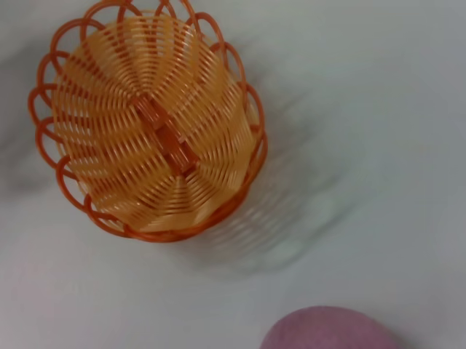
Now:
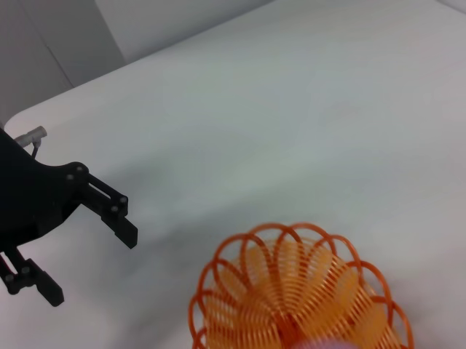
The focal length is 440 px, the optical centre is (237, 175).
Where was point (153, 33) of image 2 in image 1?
out of view
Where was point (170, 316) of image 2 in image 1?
[29, 129]
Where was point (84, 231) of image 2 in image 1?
out of view
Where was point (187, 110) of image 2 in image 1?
out of view
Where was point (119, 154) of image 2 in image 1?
out of view
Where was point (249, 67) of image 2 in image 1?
out of view
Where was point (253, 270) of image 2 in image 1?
[100, 58]
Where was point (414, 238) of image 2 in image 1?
out of view
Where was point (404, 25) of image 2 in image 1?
out of view
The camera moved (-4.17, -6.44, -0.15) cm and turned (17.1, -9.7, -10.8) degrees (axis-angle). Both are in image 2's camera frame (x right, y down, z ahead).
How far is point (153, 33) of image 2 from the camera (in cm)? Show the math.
Same point in image 1: out of view, so can't triangulate
Depth by eye ≈ 66.9 cm
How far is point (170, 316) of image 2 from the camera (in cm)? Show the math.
Same point in image 1: (29, 129)
Lens distortion: small
Without the rotation = (29, 129) rotated by (-17.1, 9.7, 10.8) degrees = (113, 230)
Disparity in y = 230 − 316 = -86 px
Pixels from centre = 230 − 175 = 55 px
Depth = (focal length × move down − pixels from centre × move ahead) / disparity = (440 × (-6.44) − 55 × (-0.15)) / (-86) = (-2833.6 − (-8.25)) / (-86) = -2825.35 / (-86) = 32.9 cm
